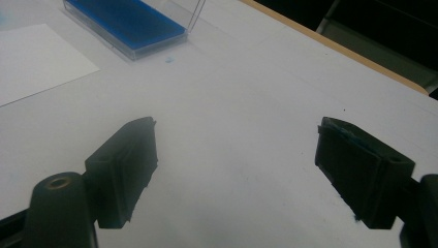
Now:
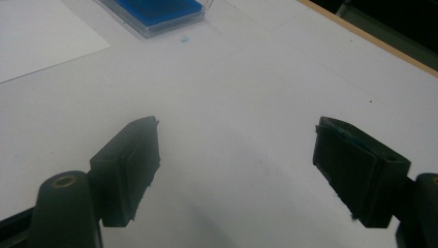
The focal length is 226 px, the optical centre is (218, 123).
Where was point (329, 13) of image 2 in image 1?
[306, 29]
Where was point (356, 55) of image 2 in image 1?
[331, 67]
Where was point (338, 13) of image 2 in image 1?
[320, 27]
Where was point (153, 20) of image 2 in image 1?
[139, 43]
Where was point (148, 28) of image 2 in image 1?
[134, 51]
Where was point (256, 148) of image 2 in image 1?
[237, 157]
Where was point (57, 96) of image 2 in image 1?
[49, 118]
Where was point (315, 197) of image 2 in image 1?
[292, 201]
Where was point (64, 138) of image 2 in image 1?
[57, 157]
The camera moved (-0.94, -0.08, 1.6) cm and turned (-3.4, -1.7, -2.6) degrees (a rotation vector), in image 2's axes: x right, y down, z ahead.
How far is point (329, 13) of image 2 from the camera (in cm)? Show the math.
Same point in image 1: (306, 29)
Lens distortion: small
Without the rotation = (306, 29) rotated by (3.4, 1.7, 2.6) degrees = (321, 16)
Disparity in x = 321 - 329 = -8 px, too small to triangulate
Estimated depth: about 45.0 cm
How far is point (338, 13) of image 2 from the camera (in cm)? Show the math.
Same point in image 1: (320, 27)
Lens distortion: small
Without the rotation = (320, 27) rotated by (3.4, 1.7, 2.6) degrees = (336, 14)
Disparity in x = 336 - 338 = -2 px, too small to triangulate
Estimated depth: about 146.0 cm
